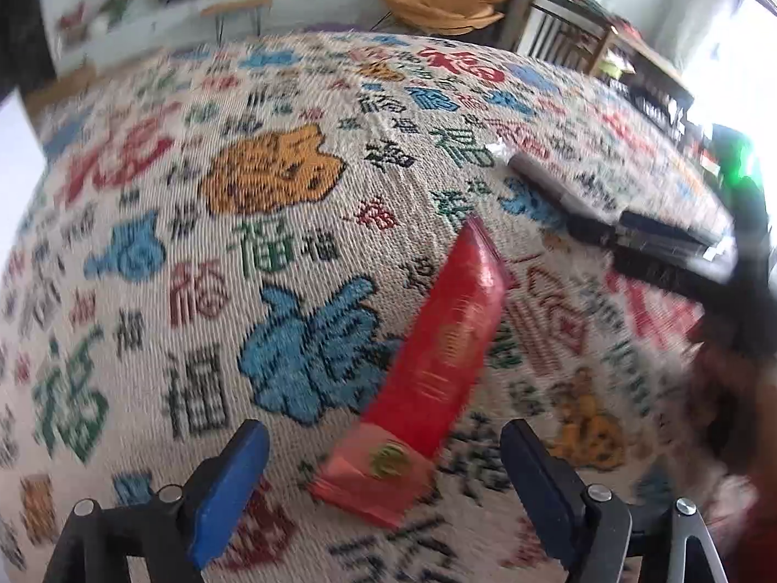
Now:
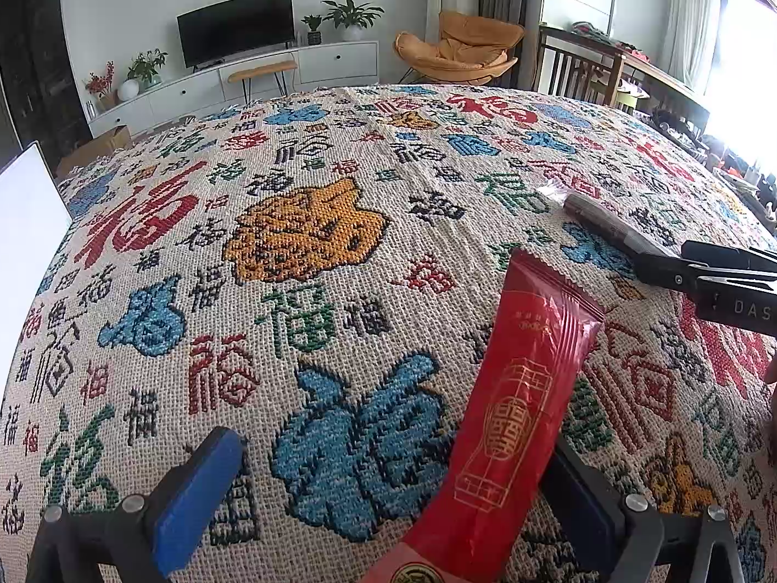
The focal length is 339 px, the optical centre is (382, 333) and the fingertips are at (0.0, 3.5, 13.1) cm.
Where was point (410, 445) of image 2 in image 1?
[350, 349]
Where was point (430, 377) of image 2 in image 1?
[369, 297]
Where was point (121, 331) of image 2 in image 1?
[106, 261]
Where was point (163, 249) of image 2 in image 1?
[143, 186]
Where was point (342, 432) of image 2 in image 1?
[297, 337]
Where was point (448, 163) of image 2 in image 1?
[407, 115]
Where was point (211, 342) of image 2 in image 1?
[188, 267]
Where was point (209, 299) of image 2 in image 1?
[186, 231]
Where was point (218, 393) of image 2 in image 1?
[195, 309]
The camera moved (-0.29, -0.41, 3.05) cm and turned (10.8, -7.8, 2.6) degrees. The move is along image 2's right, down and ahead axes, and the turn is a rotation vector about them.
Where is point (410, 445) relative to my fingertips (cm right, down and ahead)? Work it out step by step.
Same point in image 1: (350, 349)
Lens distortion: too large to triangulate
Depth ≈ 11.1 cm
Right of the camera = (x - centre x) · depth / focal length = (410 - 382) · 11.1 / 339 = 0.9 cm
Down from the camera = (y - centre y) · depth / focal length = (445 - 333) · 11.1 / 339 = 3.7 cm
Offset = (right, down, depth) - fingertips = (0.9, 3.7, 11.1) - (0.0, 3.5, 13.1) = (0.9, 0.2, -2.0) cm
Would closing now pinch that exact spot? yes
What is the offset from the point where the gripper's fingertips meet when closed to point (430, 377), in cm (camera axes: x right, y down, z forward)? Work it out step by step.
Same point in image 1: (369, 297)
Lens distortion: too large to triangulate
Depth ≈ 12.6 cm
Right of the camera = (x - centre x) · depth / focal length = (430 - 382) · 12.6 / 339 = 1.8 cm
Down from the camera = (y - centre y) · depth / focal length = (377 - 333) · 12.6 / 339 = 1.6 cm
Offset = (right, down, depth) - fingertips = (1.8, 1.6, 12.6) - (0.0, 3.5, 13.1) = (1.8, -1.9, -0.5) cm
Would closing now pinch that exact spot? no
